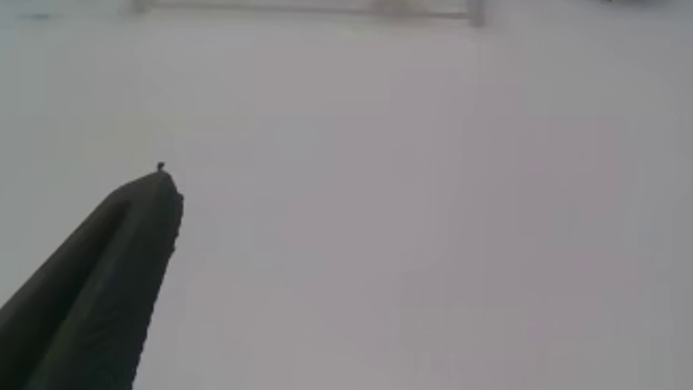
the surface at [47, 86] ↔ the surface at [508, 67] distance - 27.6cm
the surface at [47, 86] distance from lens - 41.6cm
more distant: the surface at [327, 307] or the surface at [508, 67] - the surface at [508, 67]
